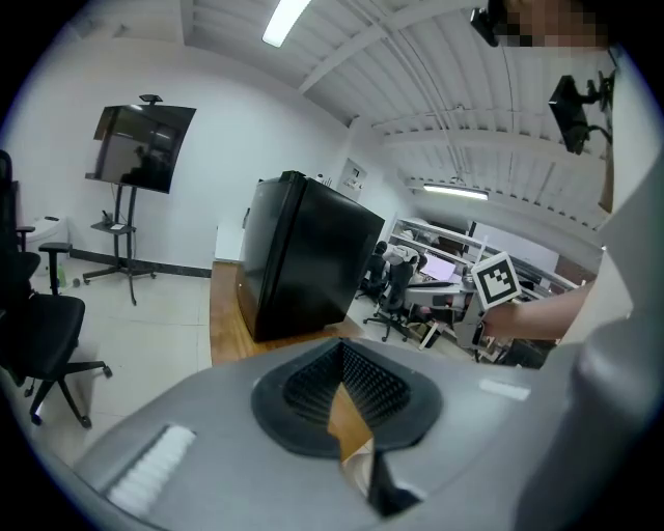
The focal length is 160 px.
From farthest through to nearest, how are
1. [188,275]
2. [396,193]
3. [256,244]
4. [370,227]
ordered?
[396,193] > [188,275] > [370,227] > [256,244]

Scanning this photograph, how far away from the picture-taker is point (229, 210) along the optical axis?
158.5cm

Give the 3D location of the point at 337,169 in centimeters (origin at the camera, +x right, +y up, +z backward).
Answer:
(4.4, 137.0, -207.7)

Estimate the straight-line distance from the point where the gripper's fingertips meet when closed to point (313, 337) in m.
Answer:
0.50

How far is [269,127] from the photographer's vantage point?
1437 mm

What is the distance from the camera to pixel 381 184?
2.80 meters

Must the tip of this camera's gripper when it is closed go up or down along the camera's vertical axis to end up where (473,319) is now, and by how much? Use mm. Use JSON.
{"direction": "down", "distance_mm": 35}

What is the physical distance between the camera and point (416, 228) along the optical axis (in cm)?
368.4

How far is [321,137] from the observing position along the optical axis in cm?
183.0

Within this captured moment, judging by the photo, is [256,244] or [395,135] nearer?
[256,244]

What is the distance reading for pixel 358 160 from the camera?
84.75 inches

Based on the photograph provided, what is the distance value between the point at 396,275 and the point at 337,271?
166.3 cm

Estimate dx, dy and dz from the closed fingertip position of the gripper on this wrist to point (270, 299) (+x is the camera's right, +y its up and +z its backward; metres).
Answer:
(-0.177, -0.040, -0.281)

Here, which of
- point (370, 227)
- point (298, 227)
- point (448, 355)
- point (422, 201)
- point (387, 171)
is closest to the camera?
point (298, 227)

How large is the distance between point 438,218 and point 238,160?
4.94 meters

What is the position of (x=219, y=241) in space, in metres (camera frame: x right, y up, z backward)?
(-0.863, 0.170, -1.017)

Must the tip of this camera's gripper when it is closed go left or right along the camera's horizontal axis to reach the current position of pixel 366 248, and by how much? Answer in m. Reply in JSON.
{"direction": "right", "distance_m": 0.107}

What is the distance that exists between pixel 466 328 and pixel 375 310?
2577mm

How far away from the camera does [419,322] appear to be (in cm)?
175.0

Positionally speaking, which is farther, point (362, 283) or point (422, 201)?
point (422, 201)

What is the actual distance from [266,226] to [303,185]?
150 millimetres

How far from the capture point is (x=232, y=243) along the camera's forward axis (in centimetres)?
107.6

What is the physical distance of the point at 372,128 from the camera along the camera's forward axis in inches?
79.64

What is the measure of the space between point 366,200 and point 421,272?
1.60 metres

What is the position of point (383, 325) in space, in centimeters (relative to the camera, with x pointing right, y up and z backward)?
(74.2, -93.9, -224.5)

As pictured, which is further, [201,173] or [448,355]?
[448,355]

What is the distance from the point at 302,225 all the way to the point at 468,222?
470.3cm
